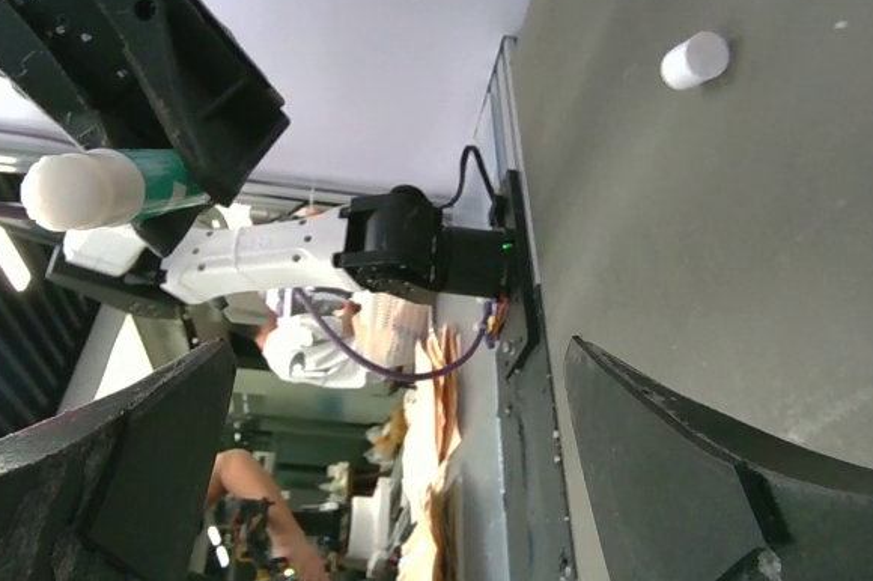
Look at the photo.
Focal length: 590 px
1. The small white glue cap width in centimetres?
1.9 centimetres.
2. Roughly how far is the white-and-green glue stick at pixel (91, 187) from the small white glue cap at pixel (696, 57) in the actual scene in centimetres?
24.1 centimetres.
